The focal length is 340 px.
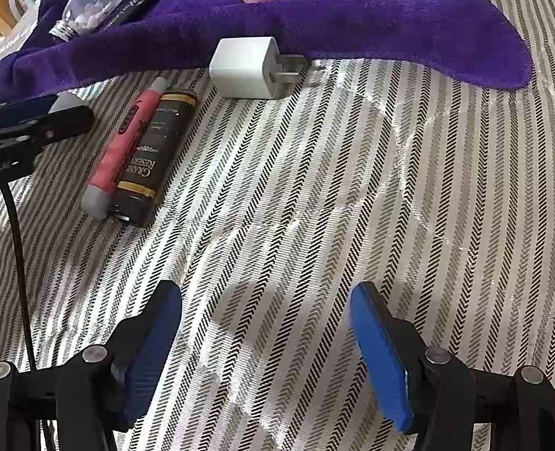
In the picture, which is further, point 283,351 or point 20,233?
point 20,233

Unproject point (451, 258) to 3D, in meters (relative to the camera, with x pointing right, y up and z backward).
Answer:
(0.069, -0.014, -0.123)

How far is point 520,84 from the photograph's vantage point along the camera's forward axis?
13.0cm

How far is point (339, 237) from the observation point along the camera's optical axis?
0.136m

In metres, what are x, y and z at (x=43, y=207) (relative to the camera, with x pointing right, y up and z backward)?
(-0.151, 0.009, -0.183)

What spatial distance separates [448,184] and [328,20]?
0.303 ft

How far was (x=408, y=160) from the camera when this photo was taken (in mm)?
140

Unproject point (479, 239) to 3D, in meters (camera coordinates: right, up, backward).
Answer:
(0.082, -0.007, -0.121)

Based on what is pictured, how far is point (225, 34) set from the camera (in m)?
0.157

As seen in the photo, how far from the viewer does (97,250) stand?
0.530ft

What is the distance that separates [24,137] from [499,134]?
0.761 feet

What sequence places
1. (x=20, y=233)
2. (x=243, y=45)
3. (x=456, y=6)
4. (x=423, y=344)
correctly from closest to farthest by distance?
(x=423, y=344)
(x=456, y=6)
(x=243, y=45)
(x=20, y=233)

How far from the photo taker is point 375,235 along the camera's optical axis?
13.3cm

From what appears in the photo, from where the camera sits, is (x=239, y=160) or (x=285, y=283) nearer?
(x=285, y=283)

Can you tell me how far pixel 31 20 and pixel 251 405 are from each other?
52.9 centimetres

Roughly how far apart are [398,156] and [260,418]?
0.405 ft

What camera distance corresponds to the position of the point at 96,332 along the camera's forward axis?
0.485ft

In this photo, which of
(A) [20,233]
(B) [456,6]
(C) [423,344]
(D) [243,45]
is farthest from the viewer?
(A) [20,233]

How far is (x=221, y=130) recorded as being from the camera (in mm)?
167

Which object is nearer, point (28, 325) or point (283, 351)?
point (283, 351)

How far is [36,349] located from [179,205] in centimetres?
12.3

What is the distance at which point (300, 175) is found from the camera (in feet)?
0.489
